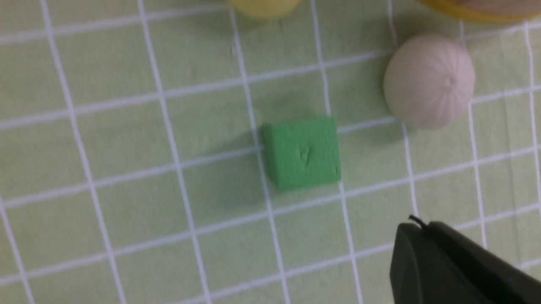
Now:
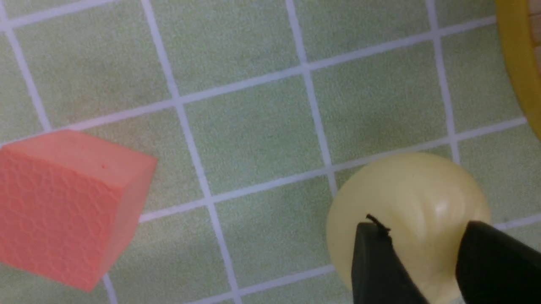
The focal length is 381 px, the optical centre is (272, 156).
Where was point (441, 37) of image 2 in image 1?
out of view
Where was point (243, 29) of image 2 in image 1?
out of view
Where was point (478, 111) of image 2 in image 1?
out of view
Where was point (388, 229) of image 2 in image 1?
on the gripper
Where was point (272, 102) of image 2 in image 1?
out of view
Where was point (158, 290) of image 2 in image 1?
[87, 18]
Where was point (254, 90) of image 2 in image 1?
out of view
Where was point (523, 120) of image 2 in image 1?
out of view
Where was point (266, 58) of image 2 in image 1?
out of view
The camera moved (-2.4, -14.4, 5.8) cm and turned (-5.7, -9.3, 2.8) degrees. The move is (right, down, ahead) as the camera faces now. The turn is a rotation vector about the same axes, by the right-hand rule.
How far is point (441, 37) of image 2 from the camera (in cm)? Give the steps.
Match in image 1: out of view, so can't triangulate
Estimated depth ≈ 13.9 cm
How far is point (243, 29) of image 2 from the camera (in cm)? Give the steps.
Match in image 1: out of view, so can't triangulate
Estimated depth ≈ 13.6 cm
